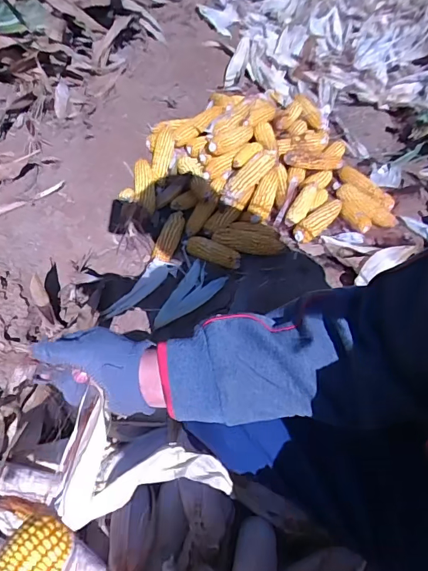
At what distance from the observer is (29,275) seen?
92.5 centimetres

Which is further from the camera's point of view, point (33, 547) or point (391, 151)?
point (391, 151)

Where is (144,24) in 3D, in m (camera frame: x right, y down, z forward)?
(-0.256, -0.948, 1.593)

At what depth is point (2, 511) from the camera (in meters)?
0.591

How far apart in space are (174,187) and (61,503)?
90.2 centimetres

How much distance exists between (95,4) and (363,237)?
1.273m

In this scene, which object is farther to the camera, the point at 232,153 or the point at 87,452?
the point at 232,153

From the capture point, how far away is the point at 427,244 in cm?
115.1

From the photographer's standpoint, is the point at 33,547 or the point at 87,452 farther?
the point at 87,452

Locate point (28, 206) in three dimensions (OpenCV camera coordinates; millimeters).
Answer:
(-433, -184, 998)

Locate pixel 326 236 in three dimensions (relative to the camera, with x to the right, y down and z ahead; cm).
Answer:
(27.9, -12.2, 110.5)

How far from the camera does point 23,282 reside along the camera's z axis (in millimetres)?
910

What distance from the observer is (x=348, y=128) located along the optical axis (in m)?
1.507

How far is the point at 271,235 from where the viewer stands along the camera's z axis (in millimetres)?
1088

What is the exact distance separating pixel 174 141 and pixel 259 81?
58.9cm

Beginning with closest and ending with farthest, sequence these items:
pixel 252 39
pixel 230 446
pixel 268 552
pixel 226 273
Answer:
pixel 230 446 → pixel 268 552 → pixel 226 273 → pixel 252 39

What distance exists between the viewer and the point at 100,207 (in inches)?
43.08

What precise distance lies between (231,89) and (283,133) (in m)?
0.350

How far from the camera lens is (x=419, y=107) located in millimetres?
1550

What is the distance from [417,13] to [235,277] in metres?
1.894

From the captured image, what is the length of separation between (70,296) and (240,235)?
0.431m

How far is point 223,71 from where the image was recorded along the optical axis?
1596mm

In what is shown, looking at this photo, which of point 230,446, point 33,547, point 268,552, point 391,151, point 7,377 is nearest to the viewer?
point 33,547
